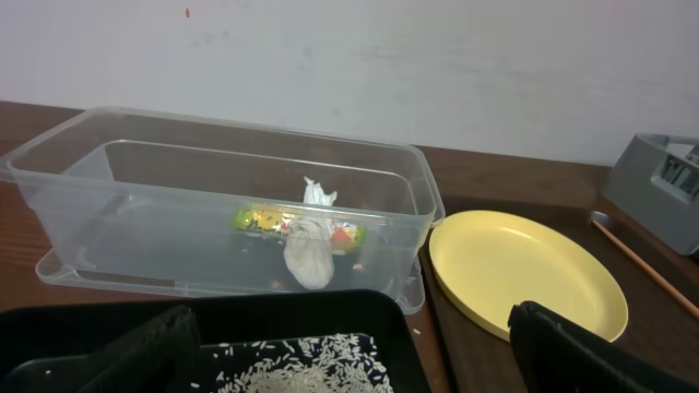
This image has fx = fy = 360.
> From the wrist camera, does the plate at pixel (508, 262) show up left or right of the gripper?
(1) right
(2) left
(1)
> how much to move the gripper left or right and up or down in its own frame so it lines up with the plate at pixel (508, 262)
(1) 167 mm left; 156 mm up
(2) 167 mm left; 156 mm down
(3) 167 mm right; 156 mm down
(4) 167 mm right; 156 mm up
(3)
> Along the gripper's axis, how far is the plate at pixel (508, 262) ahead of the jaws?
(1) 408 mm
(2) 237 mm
(2)
